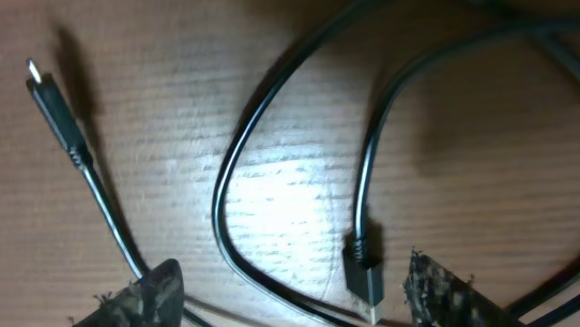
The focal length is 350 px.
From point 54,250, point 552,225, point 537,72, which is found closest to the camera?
point 537,72

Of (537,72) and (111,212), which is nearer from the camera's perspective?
(537,72)

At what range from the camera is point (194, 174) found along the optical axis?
12.4 cm

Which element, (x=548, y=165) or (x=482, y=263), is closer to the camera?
(x=548, y=165)

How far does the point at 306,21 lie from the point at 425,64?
0.037 metres

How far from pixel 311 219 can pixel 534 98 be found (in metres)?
0.081

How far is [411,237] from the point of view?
5.14 inches

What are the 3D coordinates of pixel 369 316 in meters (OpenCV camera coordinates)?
(0.035, 0.068, 0.152)

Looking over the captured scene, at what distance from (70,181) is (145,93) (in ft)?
0.164

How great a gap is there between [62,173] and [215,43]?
7.8 centimetres

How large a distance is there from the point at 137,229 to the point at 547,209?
0.502 feet

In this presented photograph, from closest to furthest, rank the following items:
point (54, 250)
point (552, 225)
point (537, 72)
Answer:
point (537, 72), point (552, 225), point (54, 250)

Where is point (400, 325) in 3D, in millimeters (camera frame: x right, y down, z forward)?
(49, 72, 153)

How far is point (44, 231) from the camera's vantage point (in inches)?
5.58

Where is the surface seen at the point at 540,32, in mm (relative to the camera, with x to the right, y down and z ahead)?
(68, -35, 94)

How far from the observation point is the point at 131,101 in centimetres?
11.3

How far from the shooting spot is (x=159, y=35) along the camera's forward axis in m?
0.103

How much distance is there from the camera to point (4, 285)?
0.523 feet

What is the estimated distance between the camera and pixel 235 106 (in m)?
0.112

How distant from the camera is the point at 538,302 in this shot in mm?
139

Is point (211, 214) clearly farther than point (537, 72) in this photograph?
Yes

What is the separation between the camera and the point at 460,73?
0.103 m

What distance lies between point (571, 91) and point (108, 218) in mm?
162
